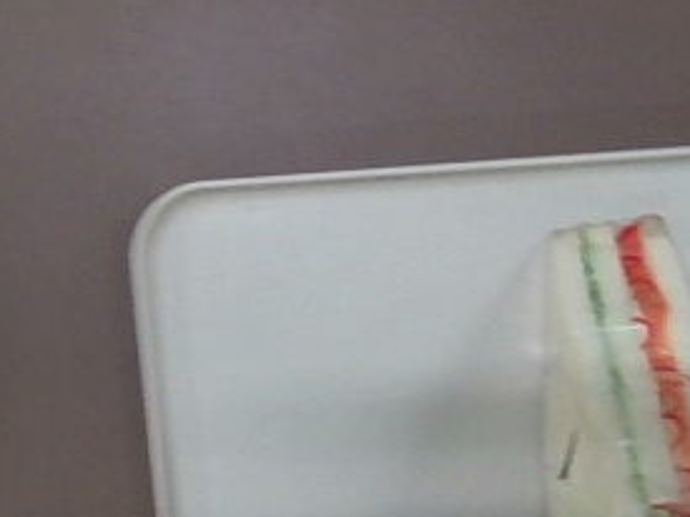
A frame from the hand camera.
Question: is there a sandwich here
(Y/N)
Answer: Y.

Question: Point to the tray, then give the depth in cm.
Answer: [337, 460], 44 centimetres

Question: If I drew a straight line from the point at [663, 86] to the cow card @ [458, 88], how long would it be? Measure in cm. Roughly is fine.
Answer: Not found.

